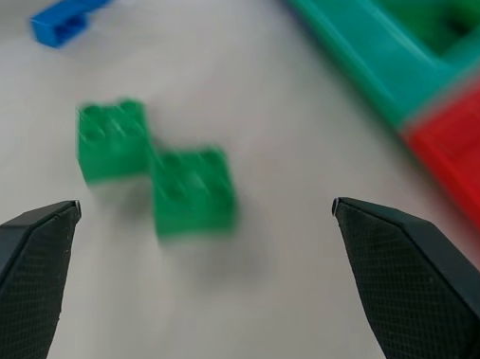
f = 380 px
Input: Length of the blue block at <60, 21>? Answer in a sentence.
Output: I'd say 3.8 cm.
